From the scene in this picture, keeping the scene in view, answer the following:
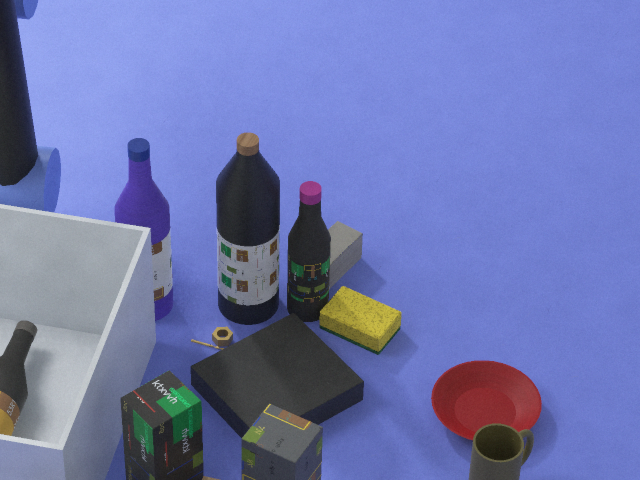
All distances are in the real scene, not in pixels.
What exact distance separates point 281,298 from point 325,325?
9.2 cm

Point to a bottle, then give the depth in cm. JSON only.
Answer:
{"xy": [308, 257], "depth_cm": 278.9}

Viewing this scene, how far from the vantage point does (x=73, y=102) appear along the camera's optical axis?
10.573 ft

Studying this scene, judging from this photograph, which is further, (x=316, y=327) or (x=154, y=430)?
(x=316, y=327)

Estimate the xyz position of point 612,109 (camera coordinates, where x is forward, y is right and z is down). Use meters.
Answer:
(3.239, 0.472, -0.211)

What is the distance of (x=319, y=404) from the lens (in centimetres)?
270.9

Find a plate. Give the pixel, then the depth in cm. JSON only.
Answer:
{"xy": [485, 397], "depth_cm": 277.3}

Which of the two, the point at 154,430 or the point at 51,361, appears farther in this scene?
the point at 51,361

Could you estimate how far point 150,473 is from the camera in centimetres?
252.7

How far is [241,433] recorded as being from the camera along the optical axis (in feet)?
8.881

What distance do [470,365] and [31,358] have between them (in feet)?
2.013

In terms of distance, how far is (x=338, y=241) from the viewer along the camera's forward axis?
9.603 feet

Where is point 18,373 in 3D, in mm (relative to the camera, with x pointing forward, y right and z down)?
(2704, -406, 180)

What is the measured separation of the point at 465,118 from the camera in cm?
321.5

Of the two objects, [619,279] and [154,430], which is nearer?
[154,430]

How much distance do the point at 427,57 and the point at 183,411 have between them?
104.9 centimetres

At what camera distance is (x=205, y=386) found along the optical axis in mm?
2743

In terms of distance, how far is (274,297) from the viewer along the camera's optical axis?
2863mm

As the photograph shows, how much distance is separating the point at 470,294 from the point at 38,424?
65.7 cm
